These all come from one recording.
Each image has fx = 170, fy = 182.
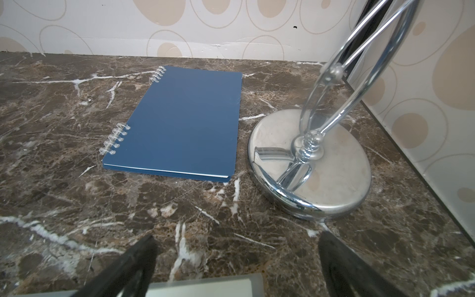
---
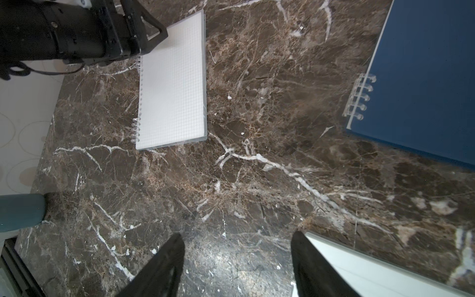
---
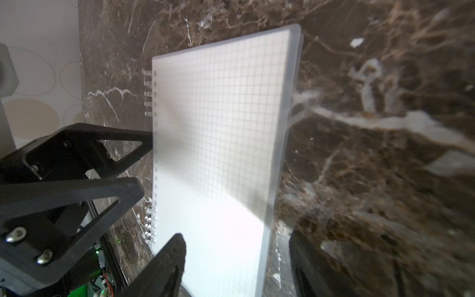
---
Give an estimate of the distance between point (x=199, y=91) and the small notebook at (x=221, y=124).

Looks like 3.6 centimeters.

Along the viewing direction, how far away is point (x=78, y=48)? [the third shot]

That's 46.1 centimeters.

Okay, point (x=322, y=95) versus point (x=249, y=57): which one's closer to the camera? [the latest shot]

Point (x=322, y=95), by the look of it.

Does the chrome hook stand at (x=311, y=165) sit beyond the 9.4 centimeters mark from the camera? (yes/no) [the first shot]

yes

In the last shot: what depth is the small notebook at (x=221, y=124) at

Its depth is about 12.6 centimeters.

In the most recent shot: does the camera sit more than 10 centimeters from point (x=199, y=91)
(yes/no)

yes

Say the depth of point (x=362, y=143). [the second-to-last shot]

It's about 17.4 centimeters away.

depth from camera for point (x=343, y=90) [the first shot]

The camera is 32.0 centimeters from point (x=343, y=90).

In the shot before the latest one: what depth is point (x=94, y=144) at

The camera is 37.3 centimeters from point (x=94, y=144).

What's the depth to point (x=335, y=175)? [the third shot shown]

Depth: 8.1 centimeters.

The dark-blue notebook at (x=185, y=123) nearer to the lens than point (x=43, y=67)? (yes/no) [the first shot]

yes

